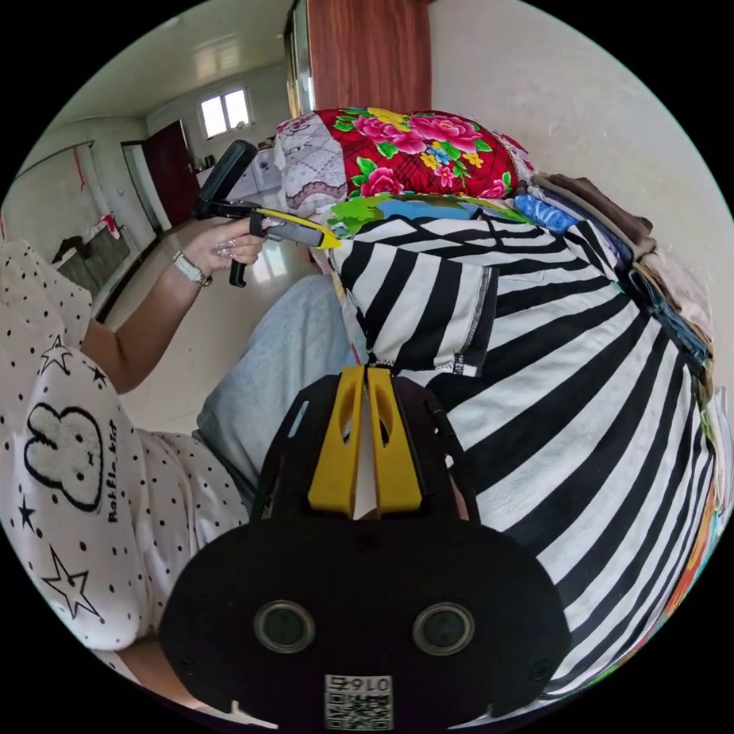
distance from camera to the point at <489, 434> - 18.2 centimetres.
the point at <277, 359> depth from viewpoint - 40.1 centimetres.
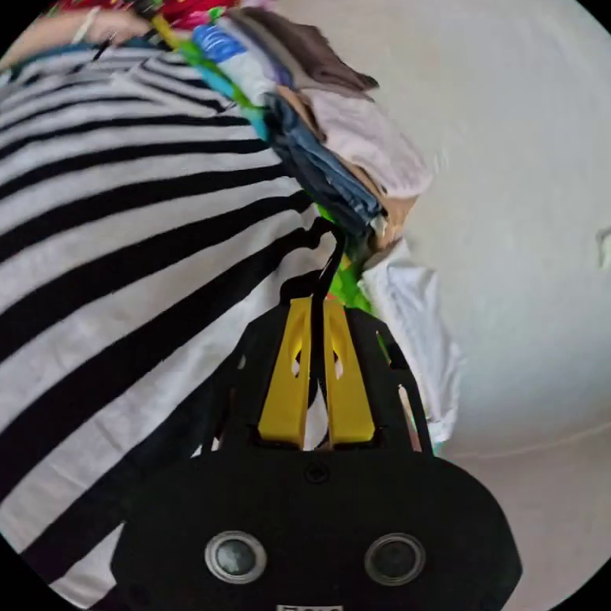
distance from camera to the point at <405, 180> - 37.3 centimetres.
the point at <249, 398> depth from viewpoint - 6.9 centimetres.
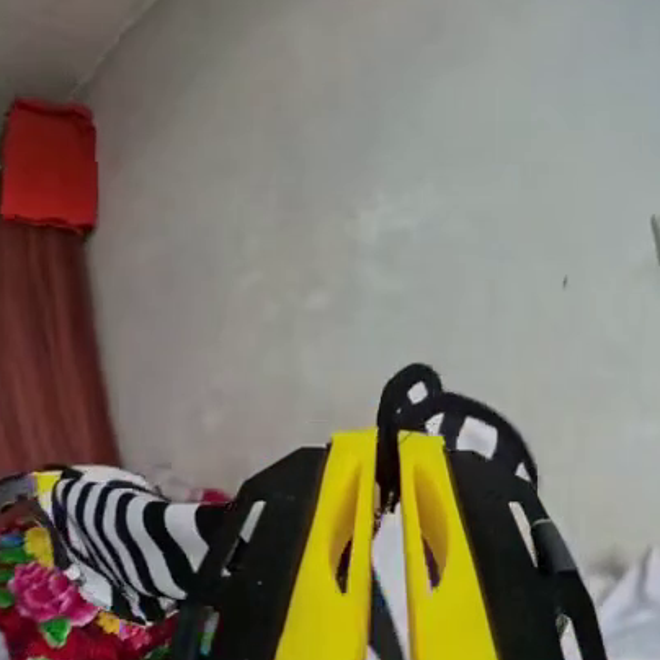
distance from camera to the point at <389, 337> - 137.0 centimetres.
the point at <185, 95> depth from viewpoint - 192.3 centimetres.
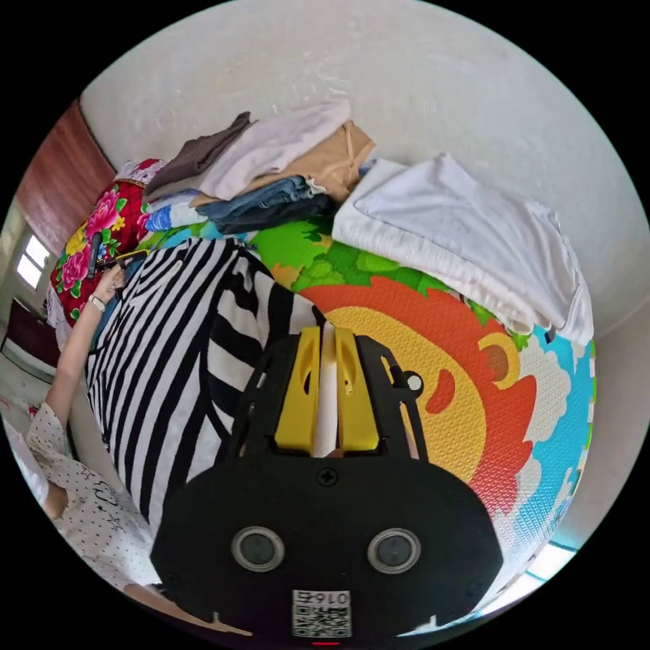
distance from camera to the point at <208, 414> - 24.1 centimetres.
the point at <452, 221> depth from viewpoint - 23.7 centimetres.
